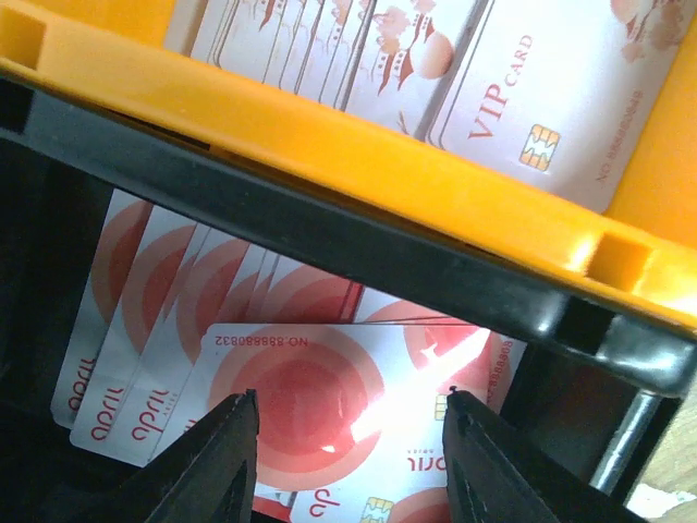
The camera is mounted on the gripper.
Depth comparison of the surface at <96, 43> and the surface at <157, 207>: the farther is the surface at <157, 207>.
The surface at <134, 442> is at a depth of 138mm.
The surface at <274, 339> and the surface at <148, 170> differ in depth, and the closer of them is the surface at <148, 170>.
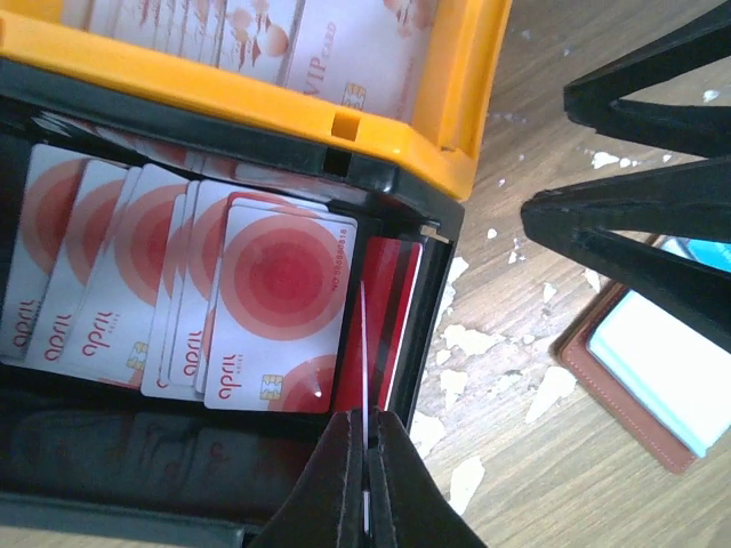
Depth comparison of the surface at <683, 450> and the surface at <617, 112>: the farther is the surface at <683, 450>.
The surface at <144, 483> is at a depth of 134mm.
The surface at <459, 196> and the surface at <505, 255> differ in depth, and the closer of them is the surface at <459, 196>.
